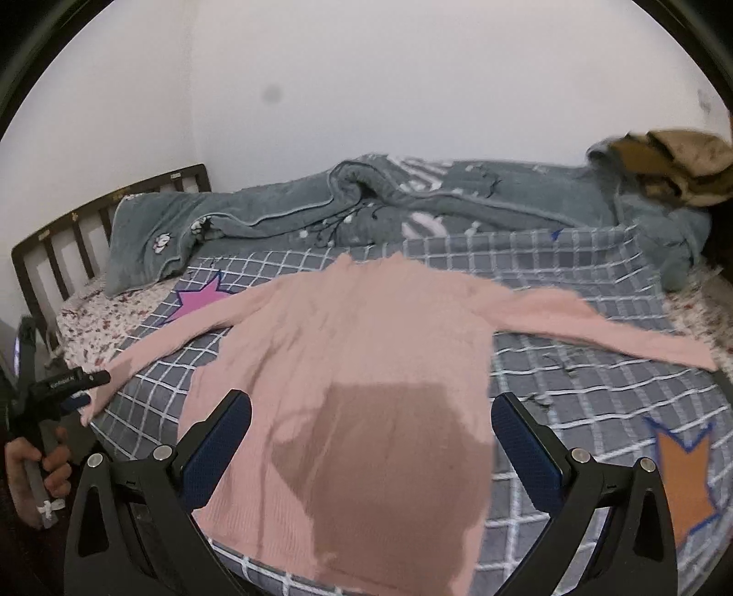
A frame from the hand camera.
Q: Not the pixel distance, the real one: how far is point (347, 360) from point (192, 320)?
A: ~30.6 centimetres
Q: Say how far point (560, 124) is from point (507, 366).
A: ~86.6 centimetres
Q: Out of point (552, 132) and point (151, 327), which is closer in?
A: point (151, 327)
